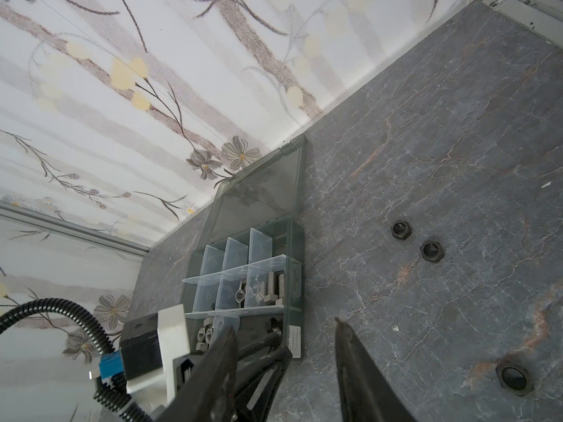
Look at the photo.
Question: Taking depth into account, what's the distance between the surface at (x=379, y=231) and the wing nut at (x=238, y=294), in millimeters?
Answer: ~260 millimeters

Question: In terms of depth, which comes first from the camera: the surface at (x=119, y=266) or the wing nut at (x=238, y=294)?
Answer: The wing nut at (x=238, y=294)

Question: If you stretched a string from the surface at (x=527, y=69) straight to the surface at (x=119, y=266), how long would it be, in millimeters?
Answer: ~1118 millimeters

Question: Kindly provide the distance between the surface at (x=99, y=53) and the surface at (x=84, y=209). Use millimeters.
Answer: ~499 millimeters

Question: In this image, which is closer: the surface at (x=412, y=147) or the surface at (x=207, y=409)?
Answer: The surface at (x=207, y=409)

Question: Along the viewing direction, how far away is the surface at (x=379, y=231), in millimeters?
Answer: ~325 millimeters

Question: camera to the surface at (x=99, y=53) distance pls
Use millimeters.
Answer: ~439 millimeters

